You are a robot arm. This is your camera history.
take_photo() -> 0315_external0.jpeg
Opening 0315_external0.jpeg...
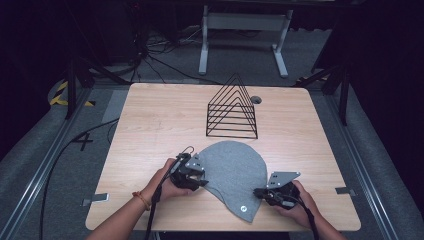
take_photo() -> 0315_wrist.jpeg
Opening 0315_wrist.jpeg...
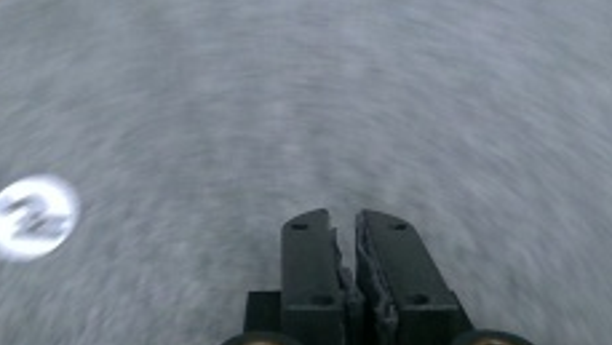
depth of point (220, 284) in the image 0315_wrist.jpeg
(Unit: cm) 9.4 centimeters.
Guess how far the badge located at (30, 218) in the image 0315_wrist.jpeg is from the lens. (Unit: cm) 12.0 centimeters.
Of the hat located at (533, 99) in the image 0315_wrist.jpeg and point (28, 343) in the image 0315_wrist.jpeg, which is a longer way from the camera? The hat located at (533, 99) in the image 0315_wrist.jpeg.
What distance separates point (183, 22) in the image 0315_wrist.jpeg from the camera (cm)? 14.2 centimeters.
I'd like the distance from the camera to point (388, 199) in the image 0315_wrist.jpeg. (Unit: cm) 10.8 centimeters.
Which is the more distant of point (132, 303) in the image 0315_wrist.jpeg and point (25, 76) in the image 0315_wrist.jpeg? Point (25, 76) in the image 0315_wrist.jpeg.
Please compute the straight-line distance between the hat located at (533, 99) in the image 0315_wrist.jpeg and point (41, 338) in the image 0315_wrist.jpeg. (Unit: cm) 11.5 centimeters.
